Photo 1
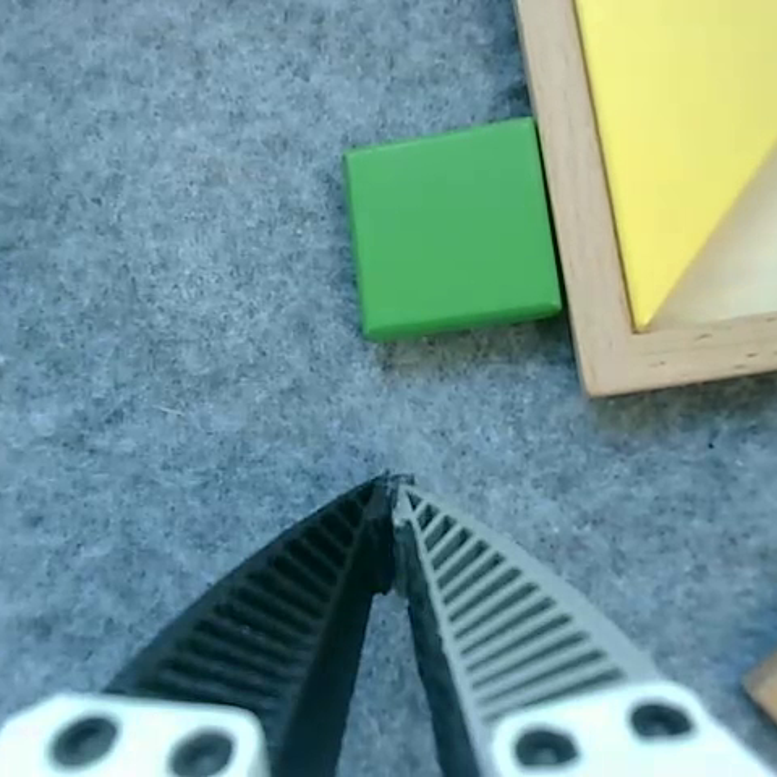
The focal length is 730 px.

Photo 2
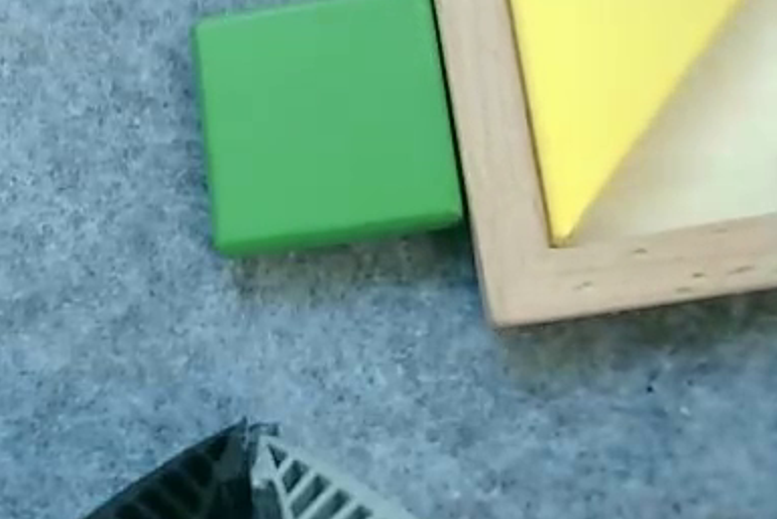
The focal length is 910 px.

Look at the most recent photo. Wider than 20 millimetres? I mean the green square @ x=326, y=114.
yes
